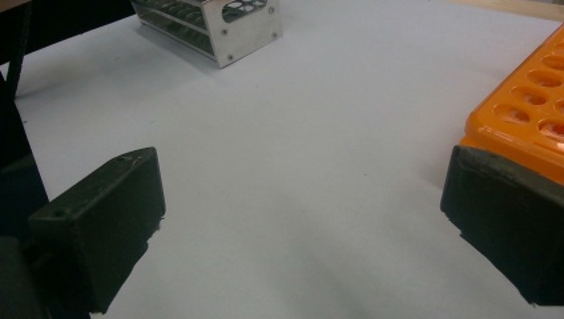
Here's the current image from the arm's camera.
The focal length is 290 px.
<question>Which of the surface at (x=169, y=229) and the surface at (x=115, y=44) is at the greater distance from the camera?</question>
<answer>The surface at (x=115, y=44).</answer>
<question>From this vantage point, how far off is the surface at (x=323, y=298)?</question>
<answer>About 15.7 centimeters.</answer>
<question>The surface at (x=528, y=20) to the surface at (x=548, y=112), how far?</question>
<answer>About 24.9 centimeters.</answer>
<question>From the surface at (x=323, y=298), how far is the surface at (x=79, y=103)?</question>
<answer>About 34.1 centimeters.</answer>
